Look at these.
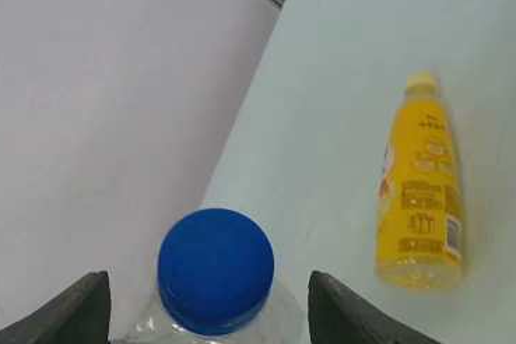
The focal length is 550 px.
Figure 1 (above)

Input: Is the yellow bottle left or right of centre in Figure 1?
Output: right
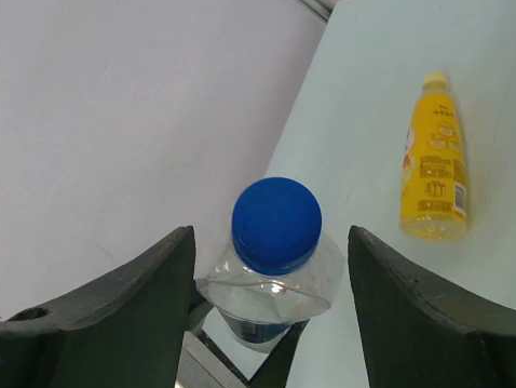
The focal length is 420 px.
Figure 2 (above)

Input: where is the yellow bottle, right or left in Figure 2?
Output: right
